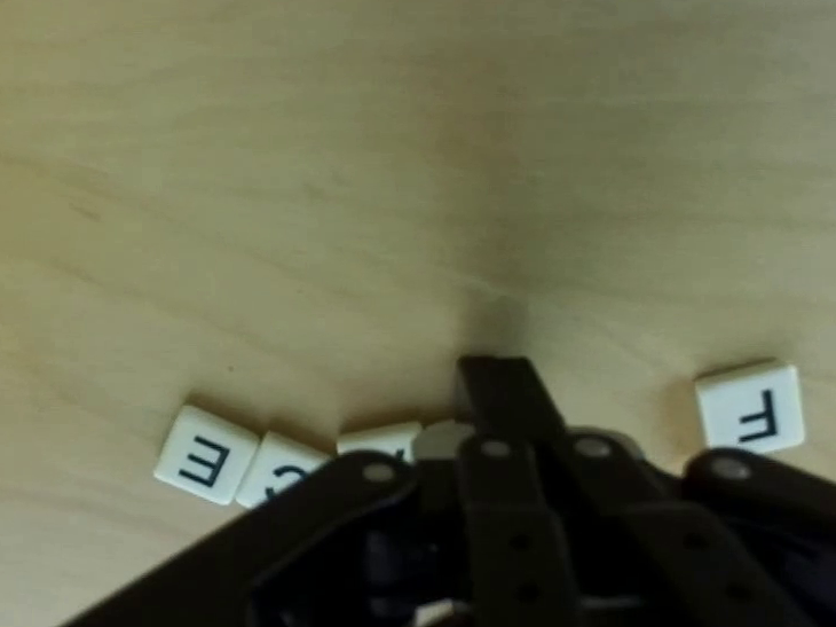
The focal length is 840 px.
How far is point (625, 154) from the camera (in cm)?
15.4
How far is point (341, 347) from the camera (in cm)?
17.2
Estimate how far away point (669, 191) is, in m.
0.156
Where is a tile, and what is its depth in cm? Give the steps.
Location: (209, 449)
Opposite edges: (166, 439), (245, 473)
Span in pixels = sqrt((245 - 166)^2 + (473 - 439)^2) = 86 px
True span: about 1.8 cm
Depth = focal length * true span / span in pixels = 840 * 1.8 / 86 = 17.6 cm
